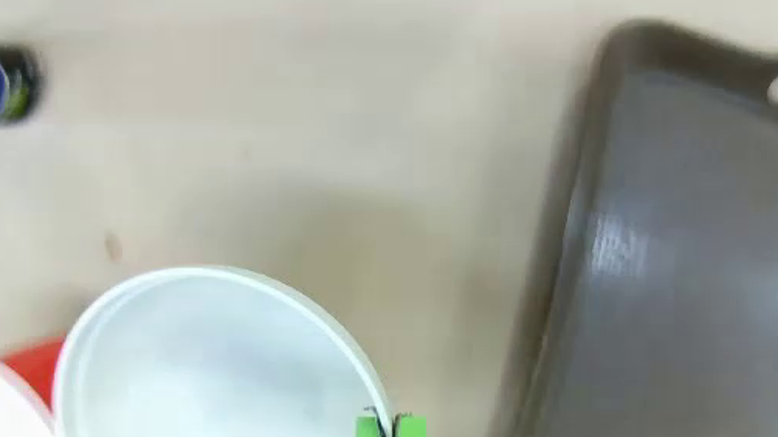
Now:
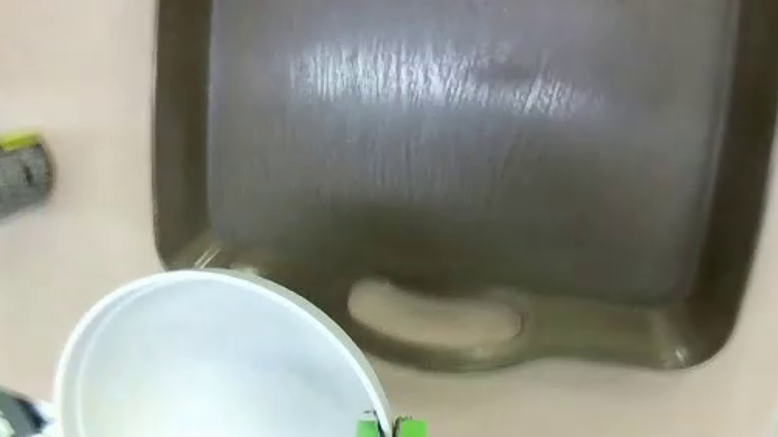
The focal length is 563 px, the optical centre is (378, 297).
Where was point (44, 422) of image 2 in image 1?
out of view
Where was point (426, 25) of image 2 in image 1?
out of view
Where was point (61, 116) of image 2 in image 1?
out of view
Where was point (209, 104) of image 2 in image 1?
out of view
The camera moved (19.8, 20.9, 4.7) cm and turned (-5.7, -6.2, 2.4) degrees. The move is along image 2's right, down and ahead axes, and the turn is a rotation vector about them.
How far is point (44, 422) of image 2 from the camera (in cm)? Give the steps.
Match in image 1: out of view, so can't triangulate
Depth by eye ≈ 59.6 cm
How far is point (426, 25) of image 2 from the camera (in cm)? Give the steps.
Match in image 1: out of view, so can't triangulate
Depth by eye ≈ 23.3 cm
